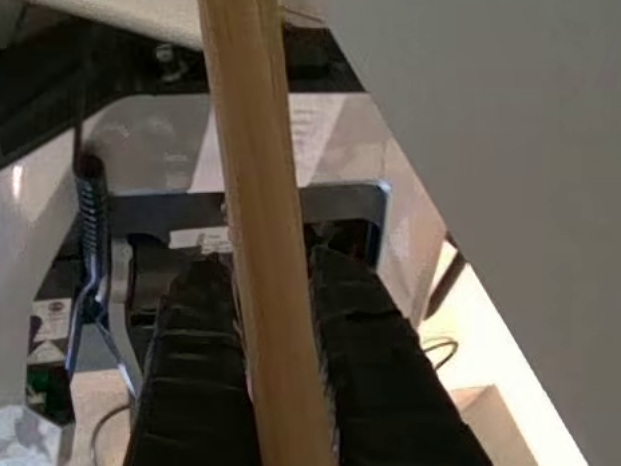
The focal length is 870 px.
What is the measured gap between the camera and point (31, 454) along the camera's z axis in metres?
0.87

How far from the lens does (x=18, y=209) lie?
0.63 metres

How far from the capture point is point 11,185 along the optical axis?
2.014 ft

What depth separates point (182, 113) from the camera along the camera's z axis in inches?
24.16

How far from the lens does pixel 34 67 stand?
2.151 ft

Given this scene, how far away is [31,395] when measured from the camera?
2.683ft

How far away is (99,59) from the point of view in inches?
23.53
